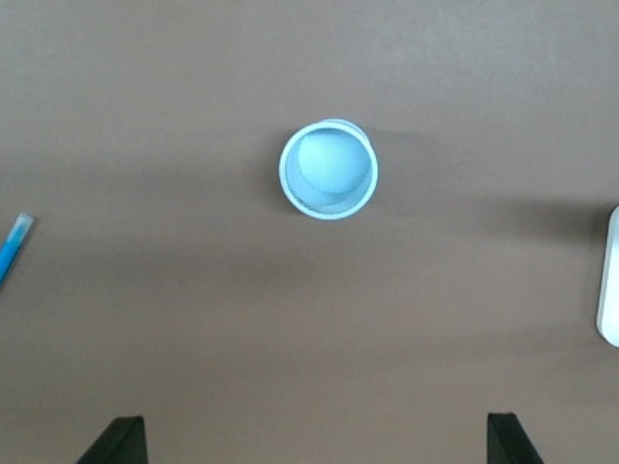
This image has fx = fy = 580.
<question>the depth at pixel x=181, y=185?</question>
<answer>Its depth is about 0.640 meters.</answer>
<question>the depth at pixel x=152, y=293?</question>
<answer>Its depth is about 0.673 meters.</answer>
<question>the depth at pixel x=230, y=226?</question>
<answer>Its depth is about 0.645 meters.</answer>
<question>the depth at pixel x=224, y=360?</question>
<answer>Its depth is about 0.685 meters.</answer>
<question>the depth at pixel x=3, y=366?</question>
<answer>Its depth is about 0.712 meters.</answer>
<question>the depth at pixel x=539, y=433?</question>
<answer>Its depth is about 0.671 meters.</answer>
